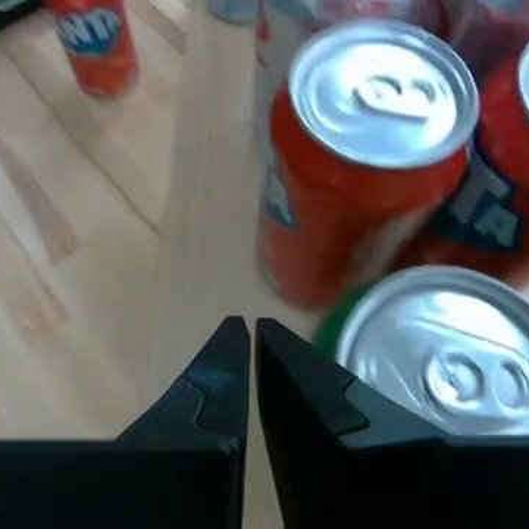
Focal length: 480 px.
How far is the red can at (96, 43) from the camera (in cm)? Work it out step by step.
Real size ≈ 5.9 cm
Opposite edges: (66, 52), (130, 35)
Size in pixels = sqrt((130 - 66)^2 + (52 - 35)^2) = 66 px
Distance from the camera = focal length * real size / size in pixels = 480 * 5.9 / 66 = 42.9 cm
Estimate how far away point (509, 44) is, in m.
0.174
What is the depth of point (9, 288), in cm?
40.4
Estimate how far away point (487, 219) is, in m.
0.157
